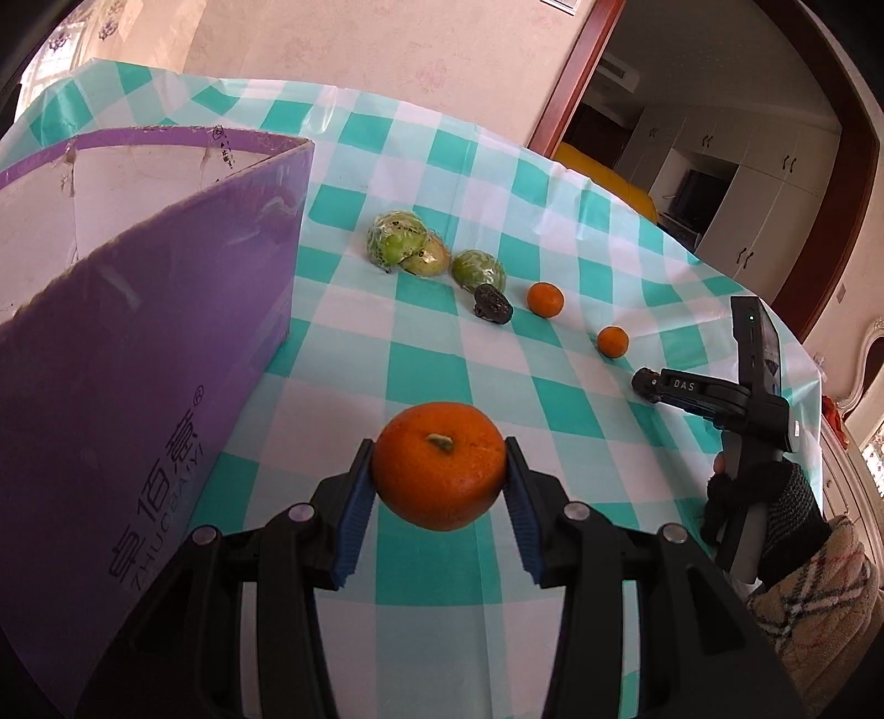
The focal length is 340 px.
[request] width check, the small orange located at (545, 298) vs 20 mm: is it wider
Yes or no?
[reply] Yes.
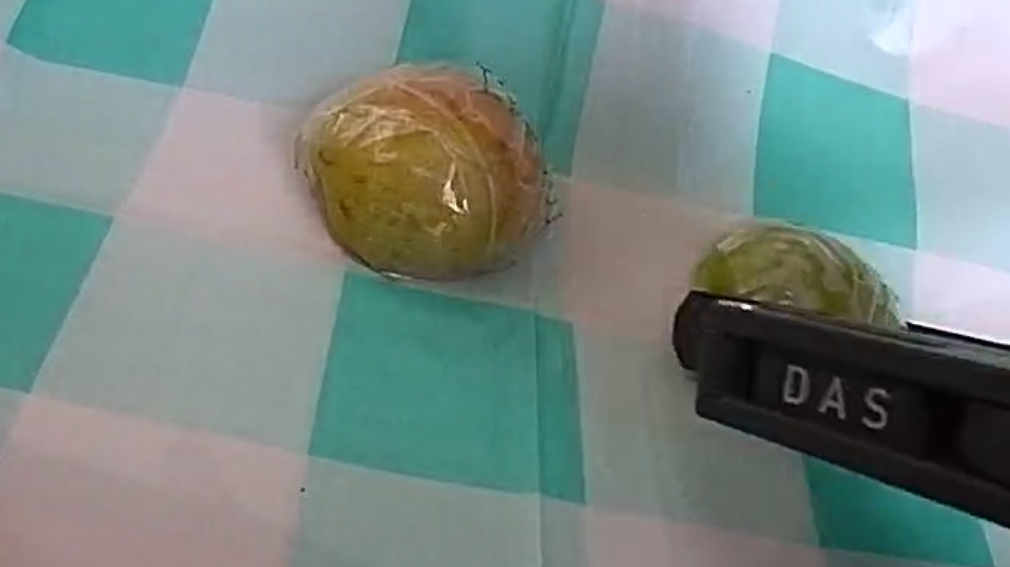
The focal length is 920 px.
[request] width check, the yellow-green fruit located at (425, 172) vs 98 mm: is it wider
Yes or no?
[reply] No.
